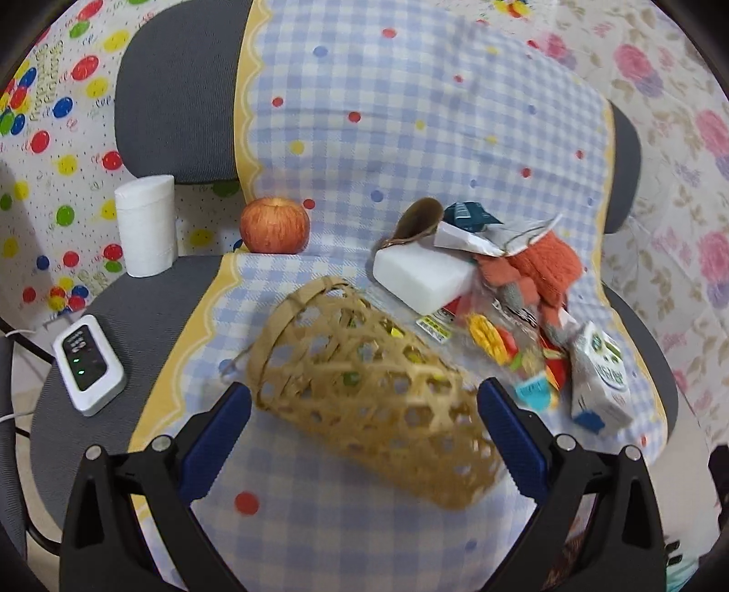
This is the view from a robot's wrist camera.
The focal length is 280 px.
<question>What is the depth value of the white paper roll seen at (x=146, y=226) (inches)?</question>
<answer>8.7 in</answer>
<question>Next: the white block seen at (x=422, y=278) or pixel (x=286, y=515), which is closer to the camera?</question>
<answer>pixel (x=286, y=515)</answer>
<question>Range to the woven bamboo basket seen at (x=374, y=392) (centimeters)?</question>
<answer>11.7 cm</answer>
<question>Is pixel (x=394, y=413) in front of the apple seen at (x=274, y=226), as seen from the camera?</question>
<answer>yes</answer>
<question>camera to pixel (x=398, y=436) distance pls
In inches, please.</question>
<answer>4.4 in</answer>
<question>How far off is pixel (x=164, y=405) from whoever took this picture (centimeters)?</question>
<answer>16.1 cm</answer>
